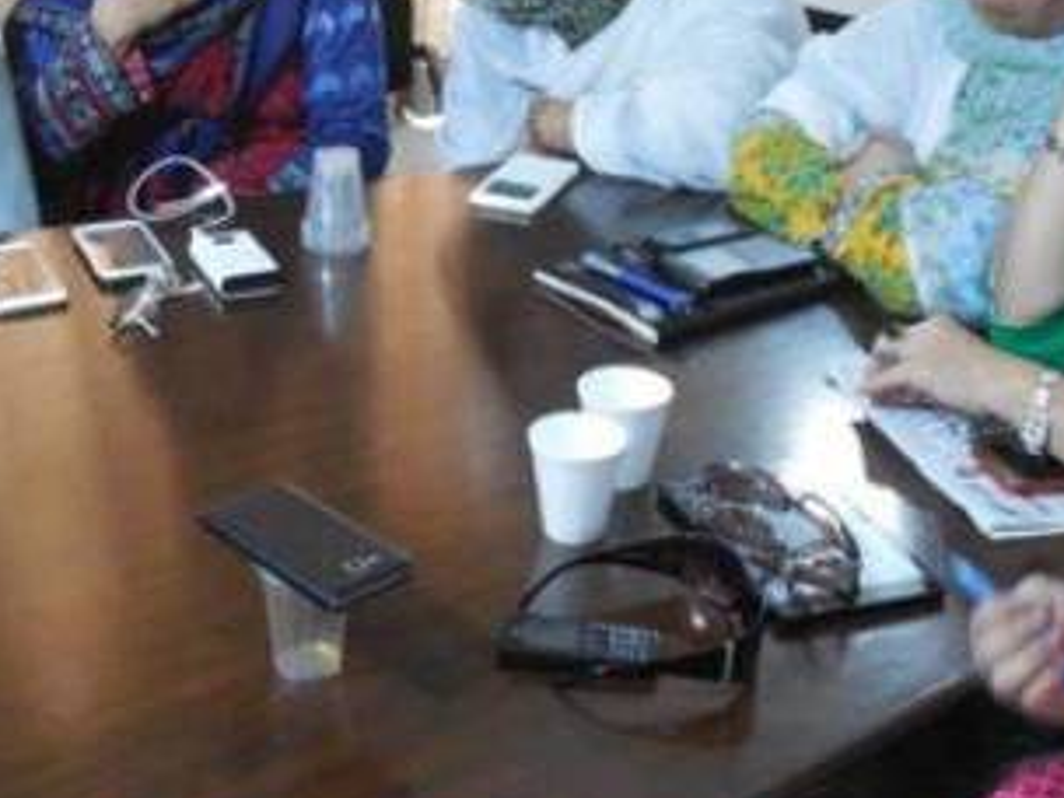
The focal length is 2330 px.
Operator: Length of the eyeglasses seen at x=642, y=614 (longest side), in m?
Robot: 0.16 metres
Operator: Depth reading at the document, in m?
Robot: 1.57 metres
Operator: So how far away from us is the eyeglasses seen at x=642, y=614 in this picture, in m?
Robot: 1.43 metres
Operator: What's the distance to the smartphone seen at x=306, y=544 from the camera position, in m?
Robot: 1.40 metres
